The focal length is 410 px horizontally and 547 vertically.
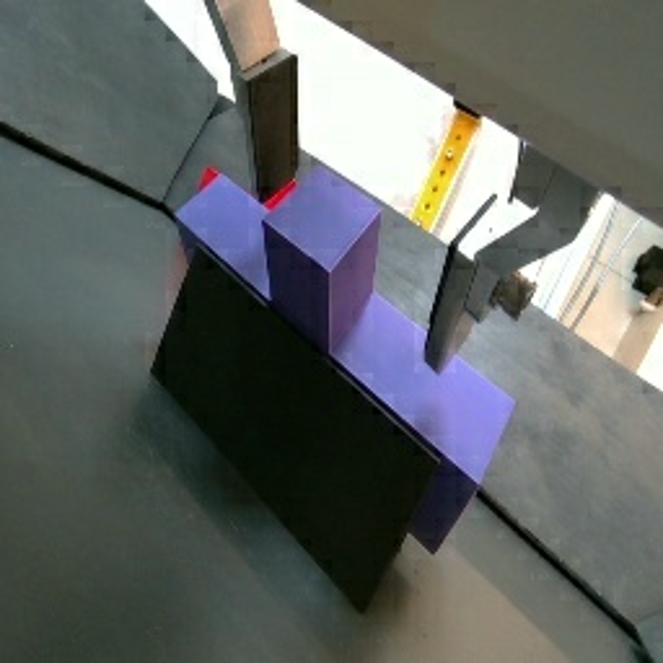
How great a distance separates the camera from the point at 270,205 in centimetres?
37.3

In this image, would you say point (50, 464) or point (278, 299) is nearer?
point (50, 464)

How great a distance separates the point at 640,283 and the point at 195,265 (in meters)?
5.882

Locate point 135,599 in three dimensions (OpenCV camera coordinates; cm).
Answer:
(-4.4, 4.7, 9.5)

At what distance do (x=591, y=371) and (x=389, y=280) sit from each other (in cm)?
21.4

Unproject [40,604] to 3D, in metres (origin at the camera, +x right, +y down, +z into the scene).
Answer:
(-0.058, 0.041, 0.082)

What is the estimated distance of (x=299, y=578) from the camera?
0.134 metres

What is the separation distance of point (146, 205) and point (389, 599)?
43.6 centimetres

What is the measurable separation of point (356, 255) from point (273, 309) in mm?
41

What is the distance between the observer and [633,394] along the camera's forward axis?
15.39 inches

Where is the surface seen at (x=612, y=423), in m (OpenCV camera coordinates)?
(0.270, 0.062, 0.375)

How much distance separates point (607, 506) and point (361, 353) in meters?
0.306

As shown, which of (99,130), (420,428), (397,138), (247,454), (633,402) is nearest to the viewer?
(420,428)

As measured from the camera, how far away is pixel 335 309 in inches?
5.58

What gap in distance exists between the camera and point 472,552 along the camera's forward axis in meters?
0.240

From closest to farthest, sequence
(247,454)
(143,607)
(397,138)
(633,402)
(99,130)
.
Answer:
1. (143,607)
2. (247,454)
3. (633,402)
4. (99,130)
5. (397,138)

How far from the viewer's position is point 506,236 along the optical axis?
0.312 ft

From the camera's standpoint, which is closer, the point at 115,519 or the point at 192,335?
the point at 115,519

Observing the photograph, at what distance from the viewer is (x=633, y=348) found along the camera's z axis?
4.029 metres

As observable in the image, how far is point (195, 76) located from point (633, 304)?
540.6cm

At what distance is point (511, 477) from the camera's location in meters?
0.345

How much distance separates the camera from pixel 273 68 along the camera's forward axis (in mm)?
136

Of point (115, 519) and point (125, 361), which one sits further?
point (125, 361)
